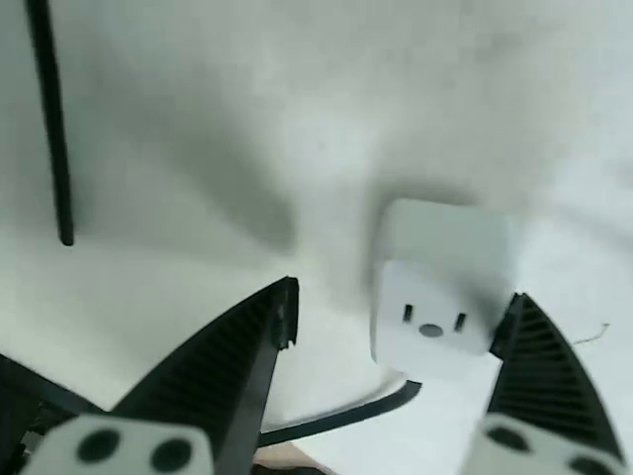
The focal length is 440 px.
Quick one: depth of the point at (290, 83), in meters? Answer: 0.10 m
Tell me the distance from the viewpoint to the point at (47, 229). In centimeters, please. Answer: 13 cm
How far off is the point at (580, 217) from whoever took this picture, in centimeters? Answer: 11 cm
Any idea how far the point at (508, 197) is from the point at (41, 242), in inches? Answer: 5 in
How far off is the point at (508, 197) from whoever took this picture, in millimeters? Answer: 108 mm
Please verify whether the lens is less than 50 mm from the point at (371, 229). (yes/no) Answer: no
